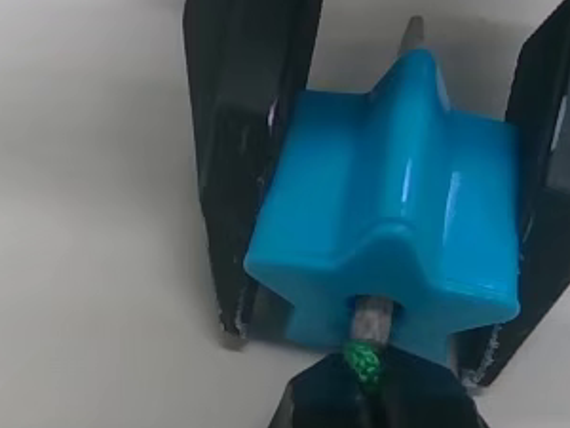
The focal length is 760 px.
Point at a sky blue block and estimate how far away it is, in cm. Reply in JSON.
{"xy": [388, 221], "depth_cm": 8.3}
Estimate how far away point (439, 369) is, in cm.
8.7
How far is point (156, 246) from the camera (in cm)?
11.6
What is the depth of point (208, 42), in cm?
9.4
